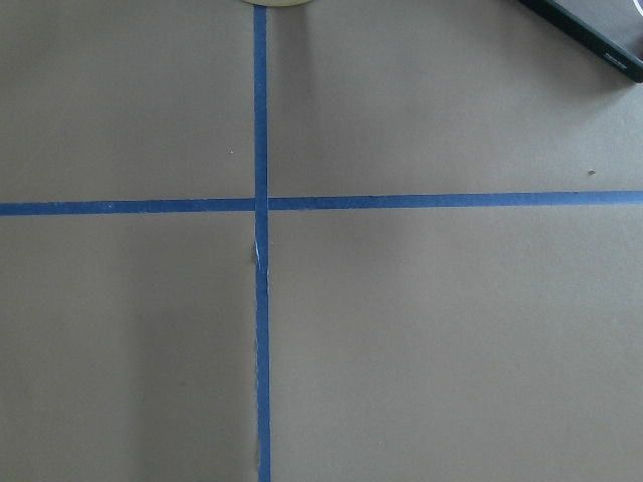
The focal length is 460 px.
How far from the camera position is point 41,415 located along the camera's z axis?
359mm

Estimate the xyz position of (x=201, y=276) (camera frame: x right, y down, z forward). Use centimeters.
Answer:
(-9.4, 2.9, 36.2)

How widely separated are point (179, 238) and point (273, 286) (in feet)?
0.272

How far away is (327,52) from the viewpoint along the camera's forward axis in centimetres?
36.7

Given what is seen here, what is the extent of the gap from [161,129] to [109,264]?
0.114m

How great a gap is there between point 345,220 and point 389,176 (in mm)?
49

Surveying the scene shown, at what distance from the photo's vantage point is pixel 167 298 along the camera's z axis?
14.23 inches

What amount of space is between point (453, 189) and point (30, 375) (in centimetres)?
36.0

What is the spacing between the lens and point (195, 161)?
0.365m

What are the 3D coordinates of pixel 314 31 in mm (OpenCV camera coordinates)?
(-6, -165, 368)

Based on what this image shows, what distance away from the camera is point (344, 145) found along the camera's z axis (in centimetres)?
36.5

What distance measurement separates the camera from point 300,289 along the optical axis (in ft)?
1.185

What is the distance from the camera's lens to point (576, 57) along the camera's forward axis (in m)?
0.367

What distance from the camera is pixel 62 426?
1.176ft

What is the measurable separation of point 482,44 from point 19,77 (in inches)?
14.49

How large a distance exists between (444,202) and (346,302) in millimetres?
110

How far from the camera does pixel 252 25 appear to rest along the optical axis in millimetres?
368

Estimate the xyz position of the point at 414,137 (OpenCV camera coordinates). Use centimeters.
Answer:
(7.2, -8.1, 36.5)
